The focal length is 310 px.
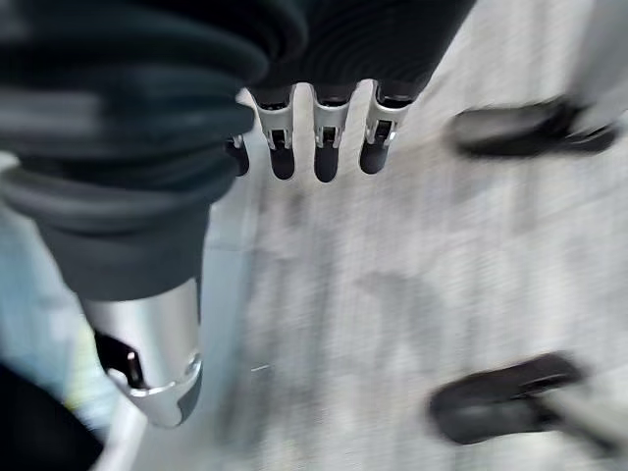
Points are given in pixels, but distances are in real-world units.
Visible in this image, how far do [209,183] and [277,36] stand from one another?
32 mm

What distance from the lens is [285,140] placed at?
165mm

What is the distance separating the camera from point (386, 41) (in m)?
0.077

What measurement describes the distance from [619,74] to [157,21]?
355 millimetres

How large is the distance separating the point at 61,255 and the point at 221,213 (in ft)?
1.007

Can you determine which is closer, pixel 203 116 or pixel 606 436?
pixel 203 116

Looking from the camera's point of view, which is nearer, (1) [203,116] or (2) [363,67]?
(1) [203,116]

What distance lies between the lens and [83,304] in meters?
0.069

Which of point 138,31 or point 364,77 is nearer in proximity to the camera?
point 138,31

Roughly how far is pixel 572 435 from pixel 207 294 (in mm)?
396

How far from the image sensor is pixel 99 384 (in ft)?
0.735

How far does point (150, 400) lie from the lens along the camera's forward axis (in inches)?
3.59

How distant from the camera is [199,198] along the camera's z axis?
0.064 m

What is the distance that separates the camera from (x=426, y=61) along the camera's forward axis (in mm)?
85

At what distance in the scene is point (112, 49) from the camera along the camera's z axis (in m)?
0.042

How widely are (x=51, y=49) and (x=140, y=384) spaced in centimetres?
7.7

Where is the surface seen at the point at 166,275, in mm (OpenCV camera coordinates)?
(-29, 5, 69)

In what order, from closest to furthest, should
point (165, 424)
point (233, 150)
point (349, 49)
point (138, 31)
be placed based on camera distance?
point (138, 31), point (349, 49), point (165, 424), point (233, 150)

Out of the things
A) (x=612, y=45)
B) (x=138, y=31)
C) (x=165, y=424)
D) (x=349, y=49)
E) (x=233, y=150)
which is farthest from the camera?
(x=612, y=45)

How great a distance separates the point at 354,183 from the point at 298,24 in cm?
36.6

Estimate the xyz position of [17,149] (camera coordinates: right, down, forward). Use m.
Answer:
(-0.043, -0.015, 0.047)

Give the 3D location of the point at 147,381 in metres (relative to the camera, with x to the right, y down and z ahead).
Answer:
(-0.041, 0.035, 0.084)

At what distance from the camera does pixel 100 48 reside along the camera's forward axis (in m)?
0.041
